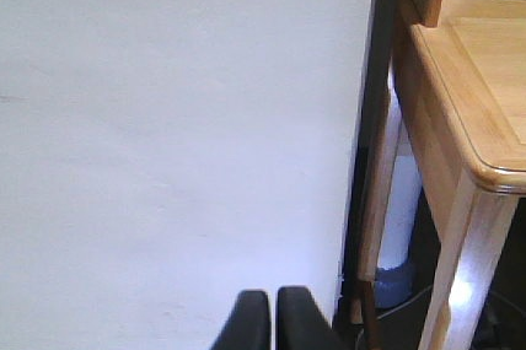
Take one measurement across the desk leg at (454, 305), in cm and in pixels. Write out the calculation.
Physical size: about 4.8 cm
Opposite edges: (431, 298), (479, 314)
Size in pixels = sqrt((479 - 431)^2 + (314 - 298)^2) = 51 px
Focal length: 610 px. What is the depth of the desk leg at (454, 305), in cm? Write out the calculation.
Distance = focal length * physical size / size in pixels = 610 * 4.8 / 51 = 57.4 cm
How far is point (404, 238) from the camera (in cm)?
130.6
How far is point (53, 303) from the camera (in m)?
1.018
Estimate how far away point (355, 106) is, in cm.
78.2
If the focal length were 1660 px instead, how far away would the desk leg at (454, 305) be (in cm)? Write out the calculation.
Distance = focal length * physical size / size in pixels = 1660 * 4.8 / 51 = 156.2 cm
